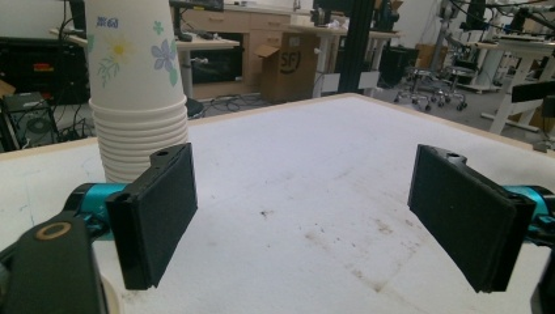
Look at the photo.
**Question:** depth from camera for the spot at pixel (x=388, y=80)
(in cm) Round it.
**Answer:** 385

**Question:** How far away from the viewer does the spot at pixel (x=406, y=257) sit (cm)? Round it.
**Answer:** 24

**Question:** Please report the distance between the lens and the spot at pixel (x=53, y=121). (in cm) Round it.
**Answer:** 134

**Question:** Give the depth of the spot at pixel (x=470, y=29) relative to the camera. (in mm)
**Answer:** 4337

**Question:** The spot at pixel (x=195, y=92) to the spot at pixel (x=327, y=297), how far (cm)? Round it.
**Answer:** 272

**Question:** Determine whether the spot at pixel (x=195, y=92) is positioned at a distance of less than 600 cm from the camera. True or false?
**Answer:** True.

